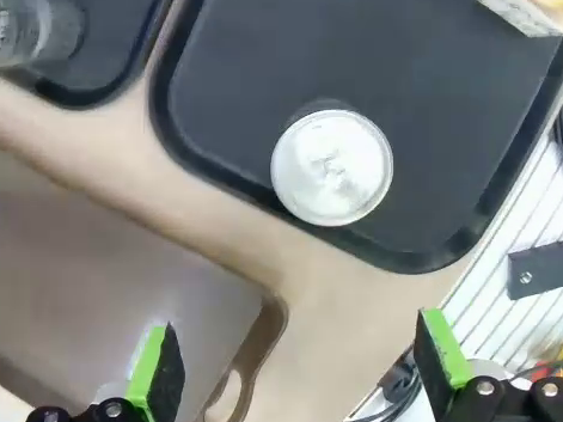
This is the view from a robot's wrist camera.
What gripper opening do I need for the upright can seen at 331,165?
5.2 cm.
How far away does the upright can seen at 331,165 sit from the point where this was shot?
18.3 cm.
